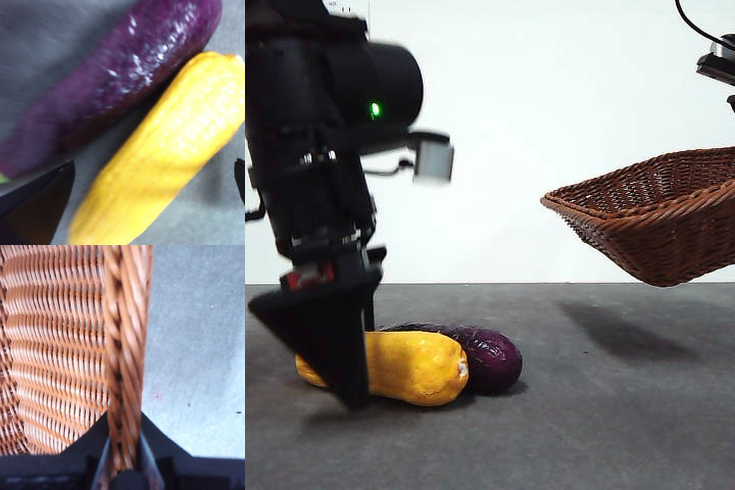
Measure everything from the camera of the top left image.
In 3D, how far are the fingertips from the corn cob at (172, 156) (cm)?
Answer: 2.6 cm
